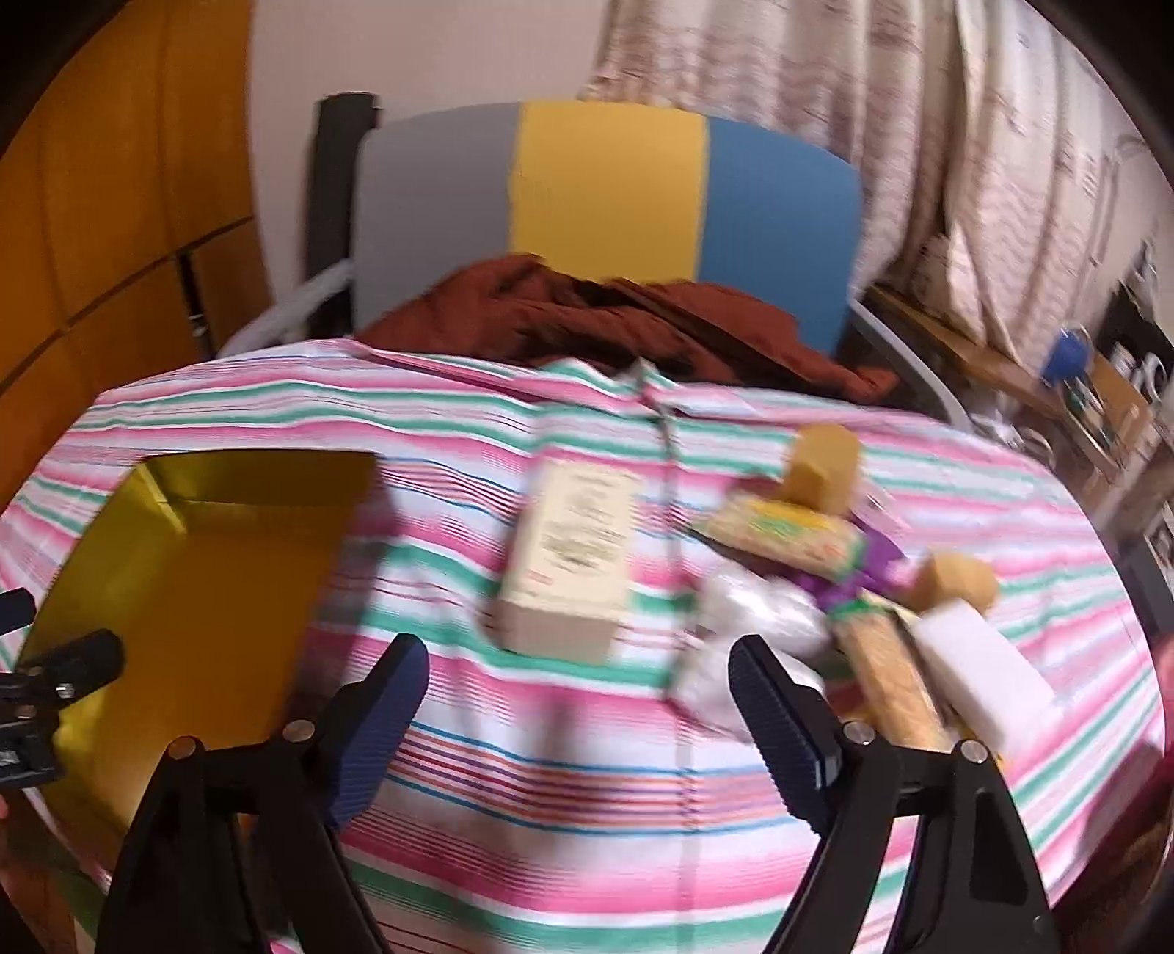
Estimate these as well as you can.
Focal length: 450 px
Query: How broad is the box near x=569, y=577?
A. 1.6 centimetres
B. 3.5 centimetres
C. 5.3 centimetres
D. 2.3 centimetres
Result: C
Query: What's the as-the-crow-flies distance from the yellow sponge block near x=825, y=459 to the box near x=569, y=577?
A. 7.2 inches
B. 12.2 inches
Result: A
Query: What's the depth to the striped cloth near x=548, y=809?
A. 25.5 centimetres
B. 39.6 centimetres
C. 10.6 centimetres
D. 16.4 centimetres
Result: D
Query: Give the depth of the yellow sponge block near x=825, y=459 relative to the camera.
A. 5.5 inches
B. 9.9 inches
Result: B
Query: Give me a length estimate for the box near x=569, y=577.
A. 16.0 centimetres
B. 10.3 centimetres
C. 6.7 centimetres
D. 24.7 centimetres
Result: B
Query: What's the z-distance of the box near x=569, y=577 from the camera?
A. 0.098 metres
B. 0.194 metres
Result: B
